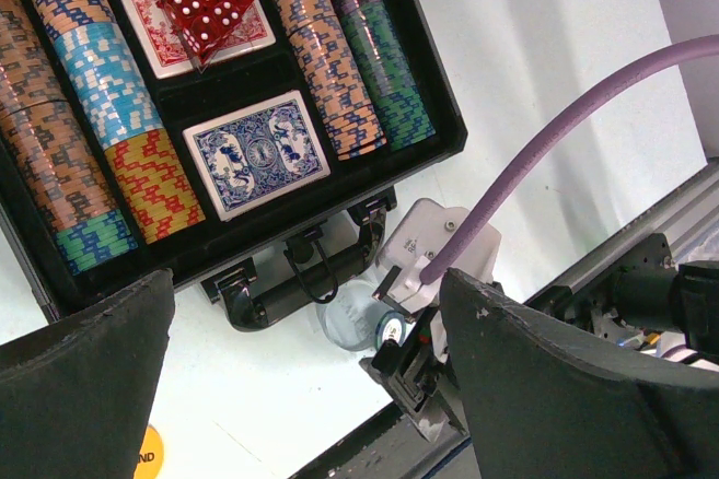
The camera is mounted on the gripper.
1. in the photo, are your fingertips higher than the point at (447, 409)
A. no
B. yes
B
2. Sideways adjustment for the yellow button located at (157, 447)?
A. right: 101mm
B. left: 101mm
B
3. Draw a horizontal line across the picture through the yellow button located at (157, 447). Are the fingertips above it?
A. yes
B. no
A
